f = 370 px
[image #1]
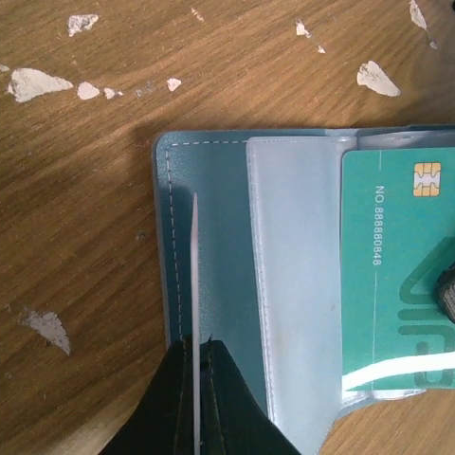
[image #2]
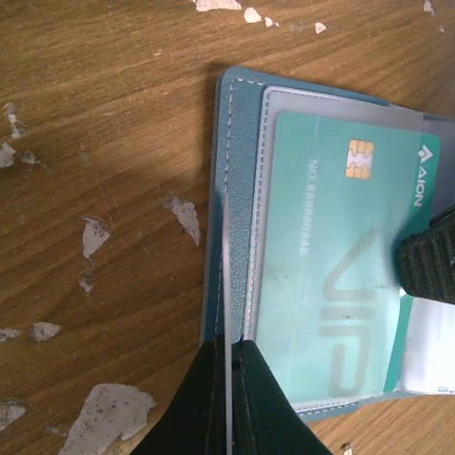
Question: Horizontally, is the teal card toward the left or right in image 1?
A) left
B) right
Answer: B

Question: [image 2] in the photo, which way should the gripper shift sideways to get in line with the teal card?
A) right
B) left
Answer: A

